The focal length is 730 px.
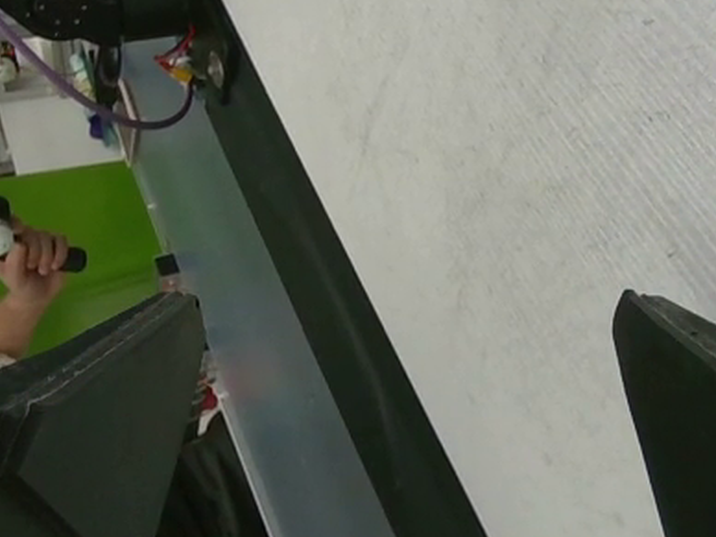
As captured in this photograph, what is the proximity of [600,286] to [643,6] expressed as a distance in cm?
9.9

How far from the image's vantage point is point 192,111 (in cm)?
72.5

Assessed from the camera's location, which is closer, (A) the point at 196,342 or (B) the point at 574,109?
(A) the point at 196,342

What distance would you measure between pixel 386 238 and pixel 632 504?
0.617 feet

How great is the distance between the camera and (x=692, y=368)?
11.0 centimetres

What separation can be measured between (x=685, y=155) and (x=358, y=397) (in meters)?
0.34

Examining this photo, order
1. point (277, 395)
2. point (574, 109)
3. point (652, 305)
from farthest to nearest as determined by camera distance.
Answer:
point (277, 395)
point (574, 109)
point (652, 305)

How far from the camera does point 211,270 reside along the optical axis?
82.9cm

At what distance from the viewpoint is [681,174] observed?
0.21 metres

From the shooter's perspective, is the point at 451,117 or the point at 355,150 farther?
the point at 355,150

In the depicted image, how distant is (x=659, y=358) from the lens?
0.411 feet

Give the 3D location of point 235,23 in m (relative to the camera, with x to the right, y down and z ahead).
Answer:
(-0.092, -0.184, 0.538)

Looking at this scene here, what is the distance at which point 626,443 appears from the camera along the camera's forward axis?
26.8 centimetres

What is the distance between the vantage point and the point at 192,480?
3.835 ft

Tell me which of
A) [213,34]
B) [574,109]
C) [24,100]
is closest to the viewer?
[574,109]

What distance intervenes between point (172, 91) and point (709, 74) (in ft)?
2.18

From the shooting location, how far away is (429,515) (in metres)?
0.45

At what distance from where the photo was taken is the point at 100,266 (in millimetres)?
1252

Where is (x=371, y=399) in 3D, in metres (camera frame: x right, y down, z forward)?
(0.010, 0.085, 0.488)

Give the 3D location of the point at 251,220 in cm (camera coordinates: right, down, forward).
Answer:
(-9.0, -4.2, 63.2)

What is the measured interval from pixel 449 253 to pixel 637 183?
131 mm

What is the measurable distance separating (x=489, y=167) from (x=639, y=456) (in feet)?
0.41

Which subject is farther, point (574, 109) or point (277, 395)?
point (277, 395)
